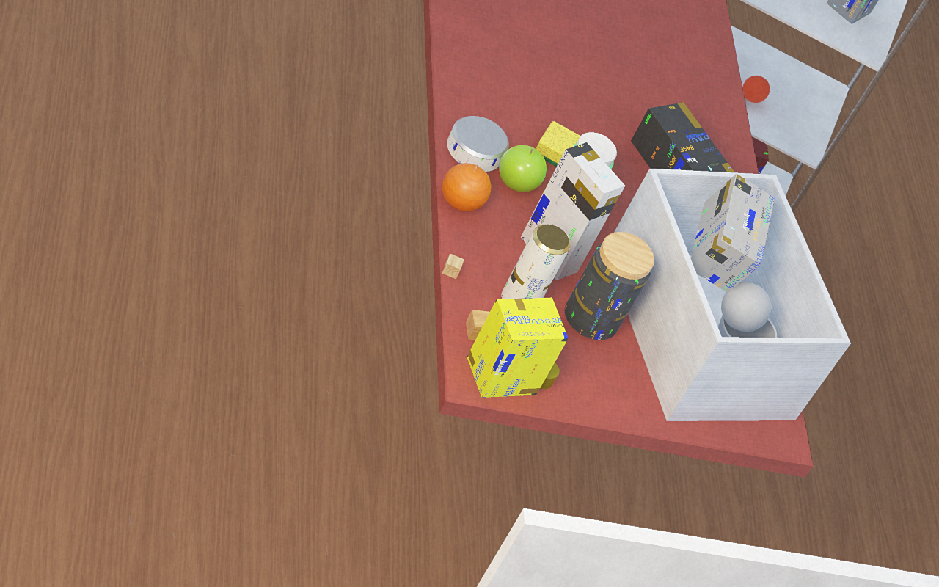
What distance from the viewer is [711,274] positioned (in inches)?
107.93

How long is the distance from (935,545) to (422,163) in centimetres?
128.0

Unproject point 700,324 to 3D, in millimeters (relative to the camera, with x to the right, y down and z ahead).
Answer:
(299, 40, 2658)

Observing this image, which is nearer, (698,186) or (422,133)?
(698,186)

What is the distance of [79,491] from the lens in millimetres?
3447

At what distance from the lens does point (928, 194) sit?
15.508 feet

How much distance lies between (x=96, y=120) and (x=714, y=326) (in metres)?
1.775

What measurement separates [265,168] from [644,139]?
4.011 ft

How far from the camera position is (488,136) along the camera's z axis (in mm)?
2938

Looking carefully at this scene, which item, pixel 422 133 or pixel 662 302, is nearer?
pixel 662 302

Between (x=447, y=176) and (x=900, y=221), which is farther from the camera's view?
(x=900, y=221)

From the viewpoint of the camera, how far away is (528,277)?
2721mm

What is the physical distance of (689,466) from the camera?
3.934 m

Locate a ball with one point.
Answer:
(746, 307)

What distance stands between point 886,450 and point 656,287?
4.999 feet

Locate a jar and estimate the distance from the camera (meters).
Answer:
[609, 285], 2.708 meters

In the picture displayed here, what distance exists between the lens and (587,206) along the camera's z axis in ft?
9.016

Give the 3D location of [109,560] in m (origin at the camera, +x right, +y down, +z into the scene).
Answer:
(-0.591, 0.439, 3.378)

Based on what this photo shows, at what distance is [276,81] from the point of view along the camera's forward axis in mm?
4260
